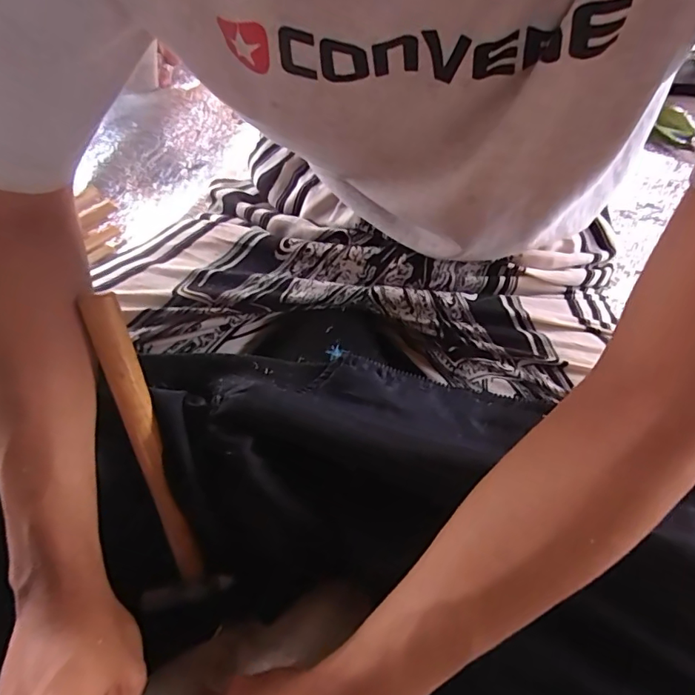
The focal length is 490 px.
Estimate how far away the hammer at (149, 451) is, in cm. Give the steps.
Edges: (112, 293), (176, 605)
True span parallel to the image plane ≈ 24.6 cm
Span in the image = √((176 - 112)² + (605 - 293)²) = 318 px
Depth = focal length × true span / span in the image = 490 × 24.6 / 318 = 37.9 cm
